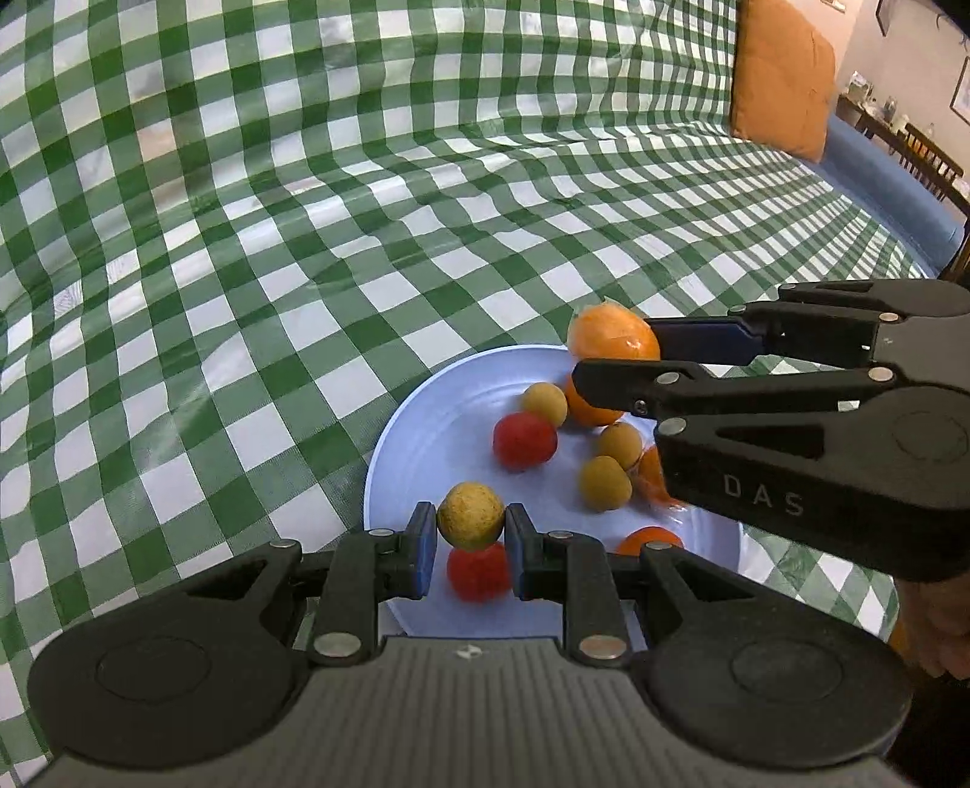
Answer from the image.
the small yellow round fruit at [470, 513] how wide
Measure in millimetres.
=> ~21 mm.
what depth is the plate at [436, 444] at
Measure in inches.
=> ~9.3 in.
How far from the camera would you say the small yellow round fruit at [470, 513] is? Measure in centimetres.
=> ~13.8 cm.
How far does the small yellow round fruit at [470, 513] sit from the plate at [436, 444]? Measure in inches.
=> ~3.9 in.
